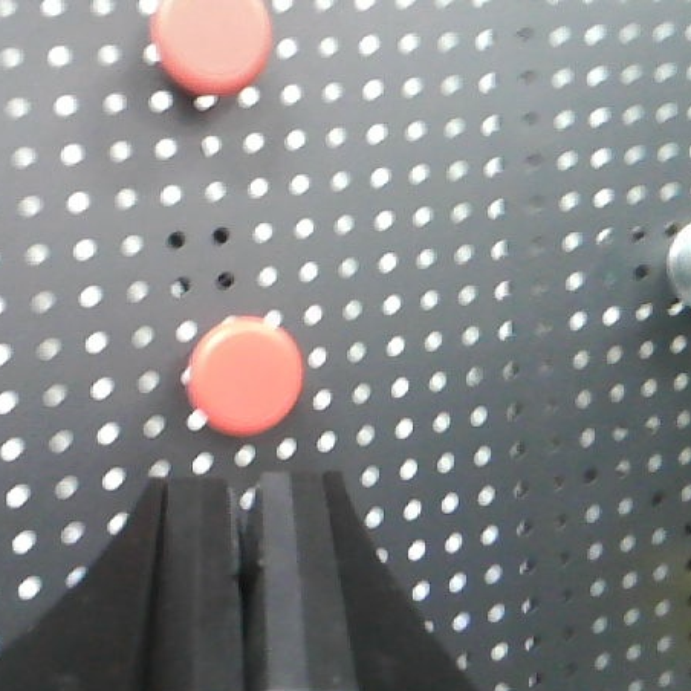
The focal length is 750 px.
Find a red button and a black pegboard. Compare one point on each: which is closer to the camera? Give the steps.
Red button: at (248, 363), depth ~ 25.3 cm
Black pegboard: at (448, 184), depth ~ 28.5 cm
Comparison: 25.3 < 28.5
Closer to the camera: red button
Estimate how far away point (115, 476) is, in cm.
26.0
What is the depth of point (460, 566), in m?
0.296
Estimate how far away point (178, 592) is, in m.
0.088
